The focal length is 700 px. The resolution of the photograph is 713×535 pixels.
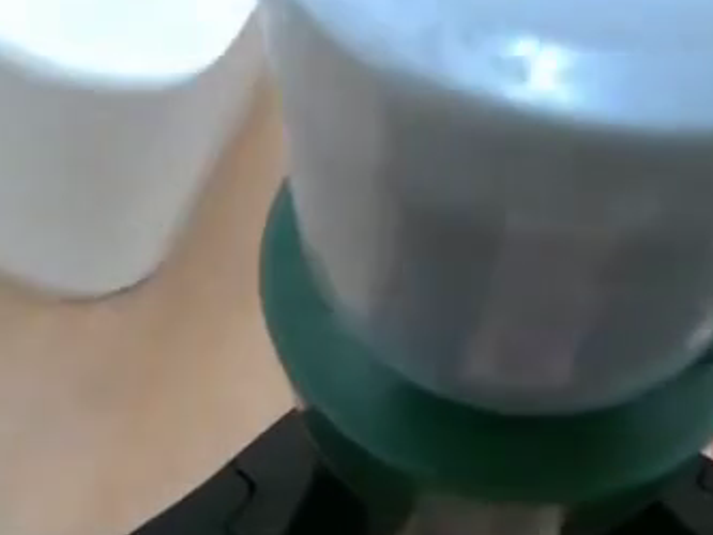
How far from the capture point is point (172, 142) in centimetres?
14.1

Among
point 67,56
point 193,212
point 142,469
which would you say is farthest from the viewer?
point 193,212

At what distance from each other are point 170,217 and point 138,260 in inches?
0.54

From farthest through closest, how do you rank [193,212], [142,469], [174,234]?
[193,212]
[174,234]
[142,469]

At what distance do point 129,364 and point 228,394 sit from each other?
26 mm

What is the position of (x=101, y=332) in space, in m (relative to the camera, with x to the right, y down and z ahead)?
(-0.066, 0.017, 0.180)

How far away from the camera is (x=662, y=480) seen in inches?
2.23

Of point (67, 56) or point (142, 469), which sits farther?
point (142, 469)

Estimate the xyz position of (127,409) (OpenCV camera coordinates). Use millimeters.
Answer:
(-56, 35, 170)

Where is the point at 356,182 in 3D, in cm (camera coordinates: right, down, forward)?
(0.0, -0.6, 4.8)

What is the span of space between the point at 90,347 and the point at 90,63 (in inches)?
3.26

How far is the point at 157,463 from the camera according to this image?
0.16 metres

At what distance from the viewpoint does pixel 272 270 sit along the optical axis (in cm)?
6.5

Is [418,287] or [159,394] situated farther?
[159,394]

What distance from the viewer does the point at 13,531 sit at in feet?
0.48

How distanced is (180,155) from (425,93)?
121 millimetres

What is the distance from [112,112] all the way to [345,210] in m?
0.09

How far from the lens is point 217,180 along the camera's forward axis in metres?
0.22

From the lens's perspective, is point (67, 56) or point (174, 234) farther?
point (174, 234)

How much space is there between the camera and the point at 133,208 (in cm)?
15.3

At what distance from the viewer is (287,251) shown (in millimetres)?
65

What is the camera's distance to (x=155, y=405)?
0.17 meters

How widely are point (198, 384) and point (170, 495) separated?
0.03 m
